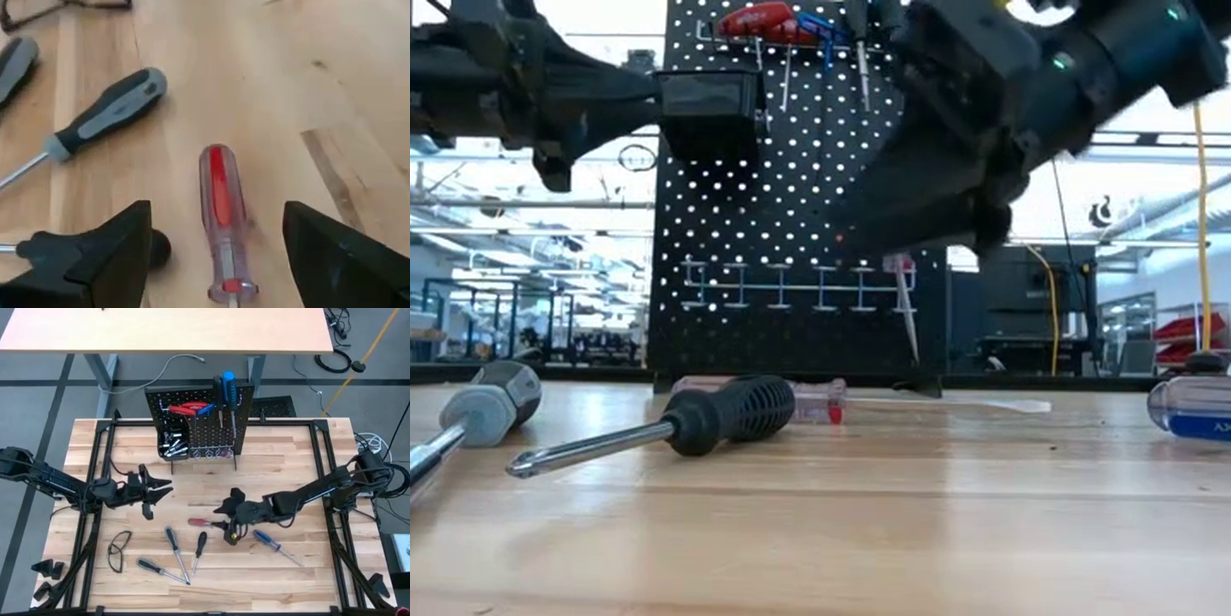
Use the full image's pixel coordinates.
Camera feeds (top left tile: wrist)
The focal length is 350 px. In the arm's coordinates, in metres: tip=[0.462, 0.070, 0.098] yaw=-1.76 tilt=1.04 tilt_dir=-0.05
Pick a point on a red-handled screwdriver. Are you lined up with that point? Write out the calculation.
Red-handled screwdriver: at (218, 219)
Going straight down, the gripper lands at: (243, 289)
Offset right in the picture ~ -0.010 m
Offset up in the picture ~ 0.036 m
Picture right, in the arm's axes = (cos(yaw), sin(yaw)) = (cos(-1.76), sin(-1.76)) = (-0.188, -0.982)
Picture up, in the arm's axes = (-sin(yaw), cos(yaw)) = (0.982, -0.188)
Move = offset right * picture right + offset up * picture up = -0.010 * (-0.188, -0.982) + 0.036 * (0.982, -0.188) = (0.037, 0.003) m
New position = tip + move = (0.462, 0.070) + (0.037, 0.003) = (0.499, 0.073) m
Distance to move = sqrt(0.037**2 + 0.003**2) = 0.037 m
Lined up (within 0.02 m)? 0.037 >= 0.02, so no
